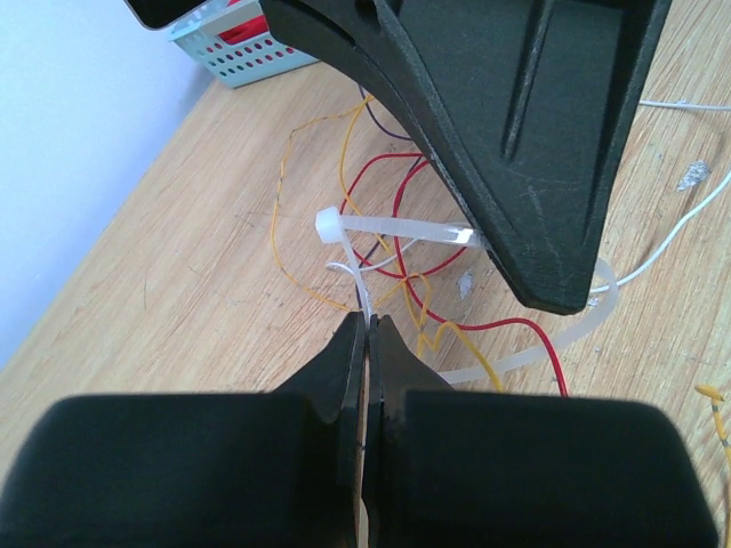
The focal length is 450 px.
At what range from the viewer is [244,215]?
38.1 cm

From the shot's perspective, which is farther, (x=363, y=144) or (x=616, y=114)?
(x=363, y=144)

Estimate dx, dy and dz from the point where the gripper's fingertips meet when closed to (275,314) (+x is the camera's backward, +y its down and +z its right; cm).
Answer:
(-15.7, 0.9, -5.5)

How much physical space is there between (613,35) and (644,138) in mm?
163

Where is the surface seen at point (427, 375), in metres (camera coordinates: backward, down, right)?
(-0.091, 0.020, 0.013)

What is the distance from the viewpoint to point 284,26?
0.127 metres

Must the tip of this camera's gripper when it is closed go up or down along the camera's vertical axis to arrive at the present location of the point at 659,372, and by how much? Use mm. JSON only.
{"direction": "down", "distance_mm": 21}

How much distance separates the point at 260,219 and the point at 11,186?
32.3 centimetres

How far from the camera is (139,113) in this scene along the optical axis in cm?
56.0

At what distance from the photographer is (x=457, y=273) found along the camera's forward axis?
9.72 inches

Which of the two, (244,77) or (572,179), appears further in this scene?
(244,77)

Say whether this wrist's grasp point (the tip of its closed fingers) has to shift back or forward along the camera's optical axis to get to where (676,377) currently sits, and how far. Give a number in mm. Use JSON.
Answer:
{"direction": "forward", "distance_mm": 23}

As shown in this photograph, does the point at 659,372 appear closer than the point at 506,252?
No

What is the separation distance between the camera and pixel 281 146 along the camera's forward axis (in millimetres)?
403

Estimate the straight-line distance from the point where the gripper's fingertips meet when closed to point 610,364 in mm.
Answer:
117

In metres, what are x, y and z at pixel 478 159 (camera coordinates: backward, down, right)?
(-0.093, -0.024, 0.023)

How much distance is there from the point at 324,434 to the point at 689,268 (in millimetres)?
203

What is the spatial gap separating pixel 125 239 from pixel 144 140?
16.6 centimetres

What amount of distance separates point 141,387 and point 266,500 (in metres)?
0.365

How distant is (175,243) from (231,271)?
10.0 centimetres

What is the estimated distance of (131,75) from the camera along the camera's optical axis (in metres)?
0.541

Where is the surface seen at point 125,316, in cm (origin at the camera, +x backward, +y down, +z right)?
(-40.5, 3.8, -22.0)

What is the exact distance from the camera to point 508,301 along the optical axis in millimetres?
224

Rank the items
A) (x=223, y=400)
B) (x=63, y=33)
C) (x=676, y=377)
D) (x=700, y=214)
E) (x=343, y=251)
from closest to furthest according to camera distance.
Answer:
1. (x=223, y=400)
2. (x=676, y=377)
3. (x=700, y=214)
4. (x=343, y=251)
5. (x=63, y=33)

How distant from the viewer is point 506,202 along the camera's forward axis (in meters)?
0.093

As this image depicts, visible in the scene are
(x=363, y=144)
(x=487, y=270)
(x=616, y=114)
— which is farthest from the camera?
(x=363, y=144)

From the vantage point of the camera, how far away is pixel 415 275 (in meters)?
0.260
